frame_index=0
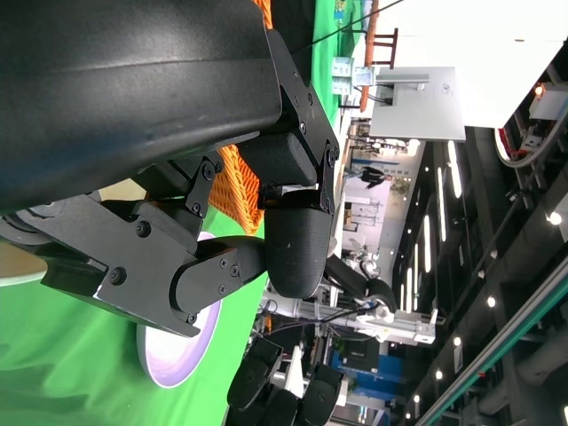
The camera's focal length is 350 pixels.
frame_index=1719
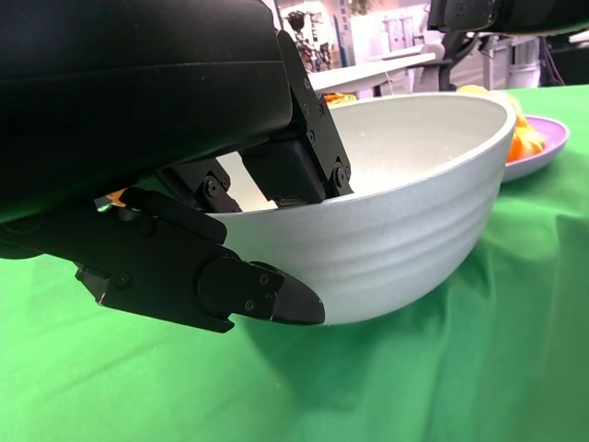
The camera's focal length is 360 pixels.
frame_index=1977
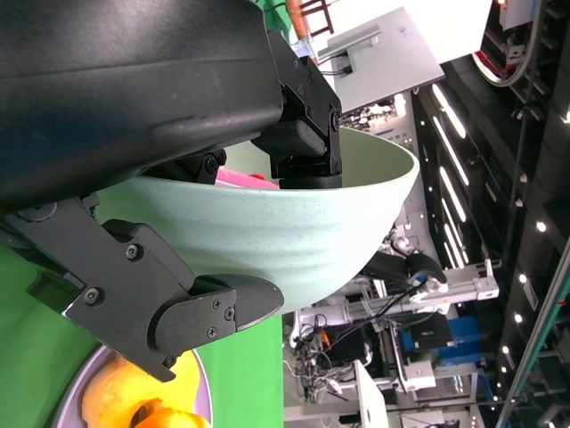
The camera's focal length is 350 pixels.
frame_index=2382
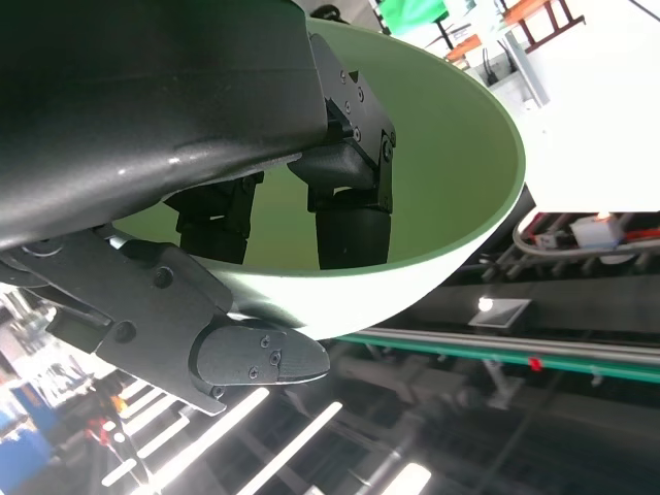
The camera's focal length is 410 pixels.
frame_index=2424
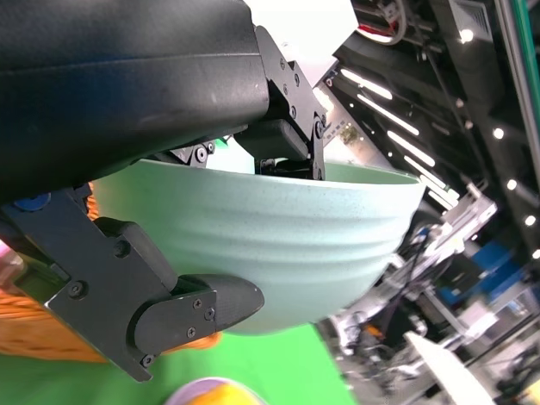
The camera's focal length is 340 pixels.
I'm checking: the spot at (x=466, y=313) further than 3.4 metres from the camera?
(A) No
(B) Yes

(B)

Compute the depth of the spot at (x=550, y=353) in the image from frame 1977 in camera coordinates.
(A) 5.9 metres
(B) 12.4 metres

(A)

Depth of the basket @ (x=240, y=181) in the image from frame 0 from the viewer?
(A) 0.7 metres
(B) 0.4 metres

(B)

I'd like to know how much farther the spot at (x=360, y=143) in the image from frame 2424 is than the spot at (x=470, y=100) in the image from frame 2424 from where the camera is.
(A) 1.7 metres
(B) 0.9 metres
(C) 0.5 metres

(A)

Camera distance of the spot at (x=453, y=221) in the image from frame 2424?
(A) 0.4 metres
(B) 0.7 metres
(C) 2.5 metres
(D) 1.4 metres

(C)

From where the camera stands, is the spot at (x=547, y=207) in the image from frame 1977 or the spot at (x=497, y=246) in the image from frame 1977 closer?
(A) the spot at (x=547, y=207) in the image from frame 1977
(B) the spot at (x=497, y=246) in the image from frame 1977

(A)

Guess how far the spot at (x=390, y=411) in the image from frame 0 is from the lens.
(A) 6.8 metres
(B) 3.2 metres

(A)

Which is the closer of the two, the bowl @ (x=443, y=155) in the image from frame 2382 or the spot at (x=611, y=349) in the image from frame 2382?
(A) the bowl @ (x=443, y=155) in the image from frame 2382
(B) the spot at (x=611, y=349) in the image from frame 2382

(A)

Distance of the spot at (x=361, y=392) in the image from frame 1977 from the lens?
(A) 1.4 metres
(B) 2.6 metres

(A)

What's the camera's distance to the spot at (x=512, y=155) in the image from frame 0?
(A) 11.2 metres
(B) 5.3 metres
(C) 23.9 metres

(B)

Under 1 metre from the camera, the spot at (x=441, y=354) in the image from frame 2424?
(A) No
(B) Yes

(A)

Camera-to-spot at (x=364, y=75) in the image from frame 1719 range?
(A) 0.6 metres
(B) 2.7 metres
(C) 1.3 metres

(C)

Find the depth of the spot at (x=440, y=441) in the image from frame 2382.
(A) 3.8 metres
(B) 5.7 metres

(A)

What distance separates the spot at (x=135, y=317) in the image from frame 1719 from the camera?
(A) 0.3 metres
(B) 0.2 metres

(A)

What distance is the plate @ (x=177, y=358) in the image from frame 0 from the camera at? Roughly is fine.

0.5 metres

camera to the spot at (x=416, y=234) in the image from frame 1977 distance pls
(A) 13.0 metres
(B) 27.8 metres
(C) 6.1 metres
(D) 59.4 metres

(C)

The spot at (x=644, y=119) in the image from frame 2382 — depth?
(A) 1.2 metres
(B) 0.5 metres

(A)

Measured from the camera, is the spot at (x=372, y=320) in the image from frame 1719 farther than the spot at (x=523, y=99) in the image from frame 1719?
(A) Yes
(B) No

(B)

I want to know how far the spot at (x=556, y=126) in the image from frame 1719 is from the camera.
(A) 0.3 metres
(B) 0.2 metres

(A)

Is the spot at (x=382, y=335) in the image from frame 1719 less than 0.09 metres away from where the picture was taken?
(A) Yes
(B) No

(B)

